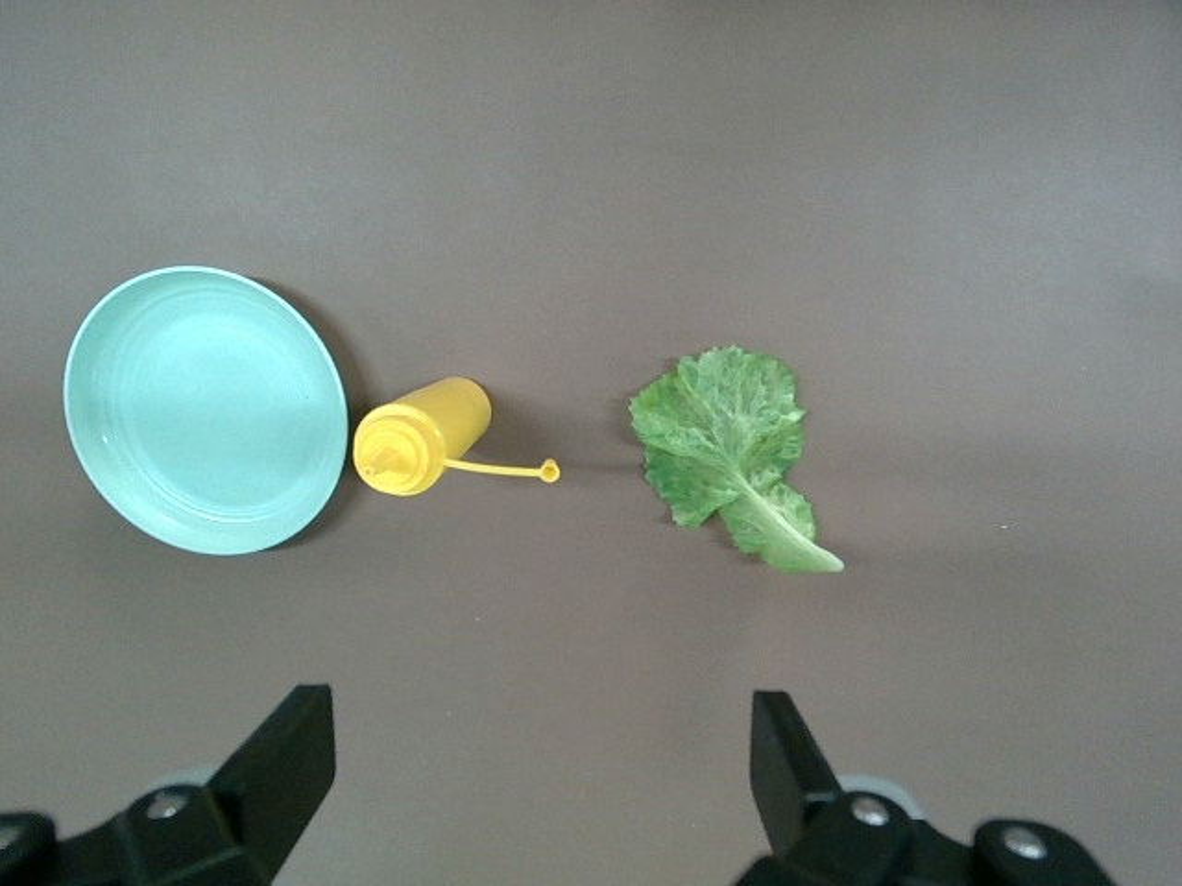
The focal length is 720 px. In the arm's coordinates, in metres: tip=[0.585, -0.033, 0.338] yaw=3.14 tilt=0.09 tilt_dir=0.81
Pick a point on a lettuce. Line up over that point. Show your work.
Lettuce: at (724, 453)
Going straight down, the gripper lands at: (604, 444)
Offset right in the image ≈ 0.080 m
Offset up in the image ≈ -0.003 m
Image right, in the arm's axes = (cos(yaw), sin(yaw)) = (cos(3.14), sin(3.14)) = (-1.000, 0.002)
Image up, in the arm's axes = (-sin(yaw), cos(yaw)) = (-0.002, -1.000)
Move = offset right × image right + offset up × image up = 0.080 × (-1.000, 0.002) + (-0.003) × (-0.002, -1.000) = (-0.080, 0.003) m
New position = tip + move = (0.585, -0.033) + (-0.080, 0.003) = (0.505, -0.030) m
Distance to move = √((-0.080)² + 0.003²) = 0.080 m
Already lined up (within 0.02 m)? 0.080 ≥ 0.02, so no
